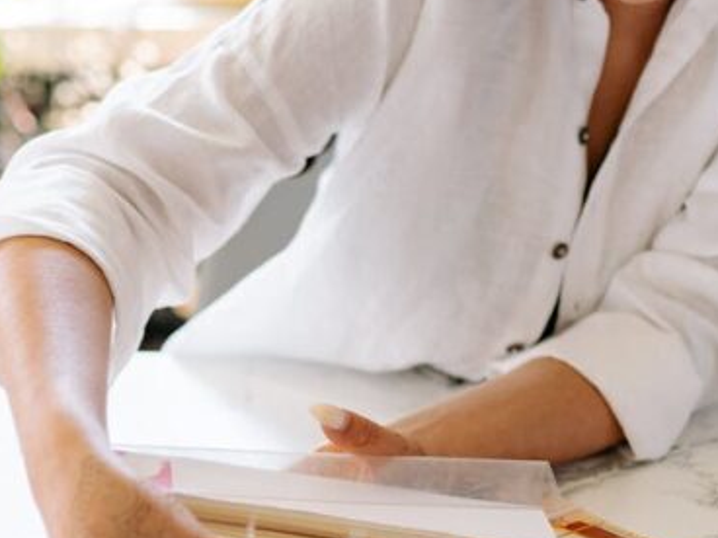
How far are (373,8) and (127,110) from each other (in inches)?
8.5

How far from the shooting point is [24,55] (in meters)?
2.96

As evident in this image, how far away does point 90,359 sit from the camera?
1.09m

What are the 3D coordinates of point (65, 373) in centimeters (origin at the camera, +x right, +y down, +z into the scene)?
(-19, 7, 105)

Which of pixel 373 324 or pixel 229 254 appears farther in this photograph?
pixel 229 254

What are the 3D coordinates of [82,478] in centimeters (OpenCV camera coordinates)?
(-16, 12, 95)

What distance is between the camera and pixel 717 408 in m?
1.39

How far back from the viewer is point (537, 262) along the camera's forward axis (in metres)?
1.46

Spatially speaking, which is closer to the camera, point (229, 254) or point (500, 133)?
point (500, 133)

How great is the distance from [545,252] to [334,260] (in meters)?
0.19

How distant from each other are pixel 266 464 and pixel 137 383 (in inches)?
11.5

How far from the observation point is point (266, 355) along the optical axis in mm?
1482

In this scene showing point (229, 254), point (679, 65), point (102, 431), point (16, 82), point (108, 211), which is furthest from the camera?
point (16, 82)

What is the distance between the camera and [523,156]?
1440mm

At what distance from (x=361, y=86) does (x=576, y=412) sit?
321 millimetres

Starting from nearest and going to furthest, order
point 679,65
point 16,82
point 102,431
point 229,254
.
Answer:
1. point 102,431
2. point 679,65
3. point 229,254
4. point 16,82

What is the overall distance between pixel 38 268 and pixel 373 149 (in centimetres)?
38

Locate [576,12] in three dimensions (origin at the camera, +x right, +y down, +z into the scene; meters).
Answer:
(0.18, -0.22, 1.42)

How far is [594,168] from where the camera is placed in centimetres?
148

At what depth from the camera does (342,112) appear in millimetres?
1359

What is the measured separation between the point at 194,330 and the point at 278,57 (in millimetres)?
386

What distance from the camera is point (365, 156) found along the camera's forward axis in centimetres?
143
